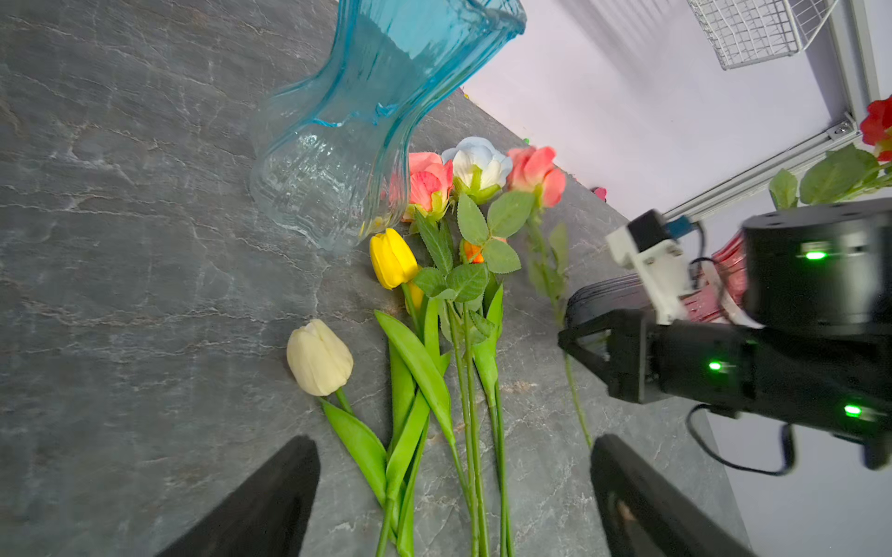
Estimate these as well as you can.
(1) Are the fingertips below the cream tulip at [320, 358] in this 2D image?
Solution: Yes.
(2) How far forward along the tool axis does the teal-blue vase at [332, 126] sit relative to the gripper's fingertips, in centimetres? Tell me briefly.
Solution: 13.2 cm.
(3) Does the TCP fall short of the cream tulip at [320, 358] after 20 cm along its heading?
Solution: No.
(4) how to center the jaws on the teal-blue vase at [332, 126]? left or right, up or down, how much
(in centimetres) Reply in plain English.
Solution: 6.6 cm to the left and 7.8 cm up in the gripper frame.
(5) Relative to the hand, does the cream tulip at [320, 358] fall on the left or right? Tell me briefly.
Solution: From what I can see, left.
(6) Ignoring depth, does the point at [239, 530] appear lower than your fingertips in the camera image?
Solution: Yes.
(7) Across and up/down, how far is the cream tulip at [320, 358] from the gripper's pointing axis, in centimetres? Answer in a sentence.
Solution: Move the gripper 7.9 cm to the left and 4.1 cm down.
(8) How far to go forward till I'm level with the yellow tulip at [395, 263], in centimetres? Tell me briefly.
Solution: I'd say 16.1 cm.
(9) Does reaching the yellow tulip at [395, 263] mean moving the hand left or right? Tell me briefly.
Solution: Left, no doubt.
